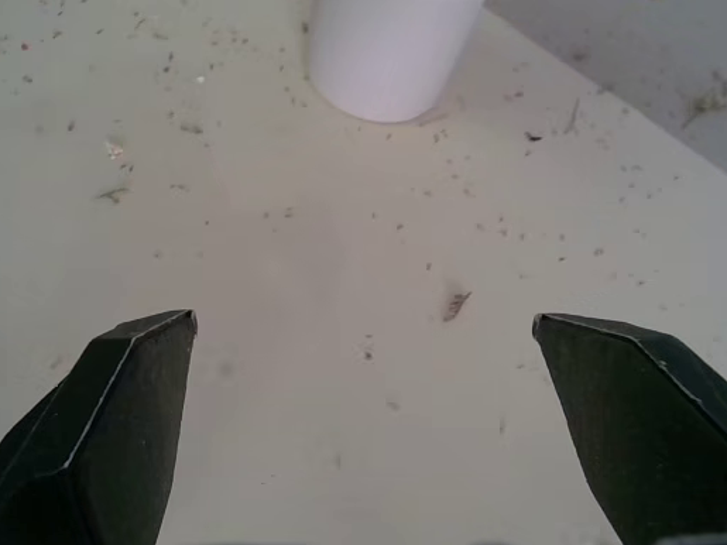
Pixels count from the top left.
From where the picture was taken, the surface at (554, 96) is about 34 cm away.
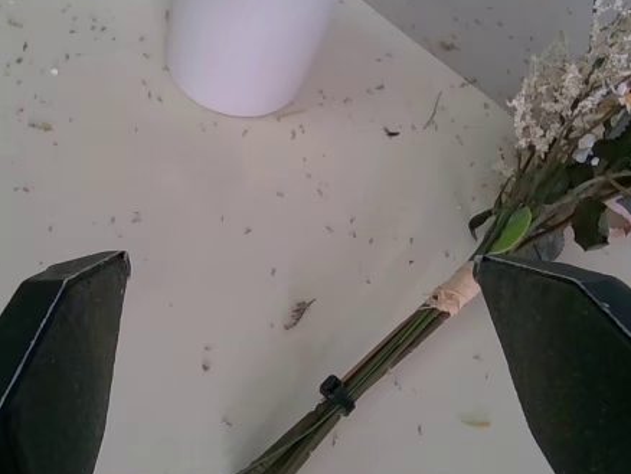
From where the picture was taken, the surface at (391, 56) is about 35 cm away.
